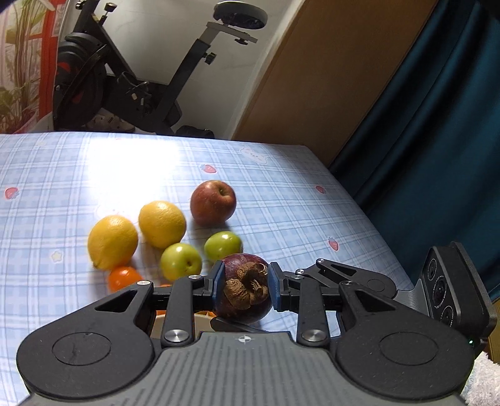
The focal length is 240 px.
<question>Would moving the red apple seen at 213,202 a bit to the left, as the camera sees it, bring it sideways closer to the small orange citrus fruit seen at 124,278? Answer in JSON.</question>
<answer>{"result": "yes"}</answer>
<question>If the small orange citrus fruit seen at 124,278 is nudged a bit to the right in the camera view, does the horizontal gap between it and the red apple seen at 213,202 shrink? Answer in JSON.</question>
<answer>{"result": "yes"}</answer>
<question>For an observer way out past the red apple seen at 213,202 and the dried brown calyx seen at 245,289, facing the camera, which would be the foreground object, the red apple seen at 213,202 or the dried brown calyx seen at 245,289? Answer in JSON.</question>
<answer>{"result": "the red apple"}</answer>
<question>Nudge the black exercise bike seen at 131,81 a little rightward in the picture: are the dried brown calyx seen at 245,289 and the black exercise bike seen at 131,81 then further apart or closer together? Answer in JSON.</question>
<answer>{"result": "closer together"}</answer>
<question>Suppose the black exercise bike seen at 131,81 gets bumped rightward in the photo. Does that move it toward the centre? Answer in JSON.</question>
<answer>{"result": "yes"}</answer>
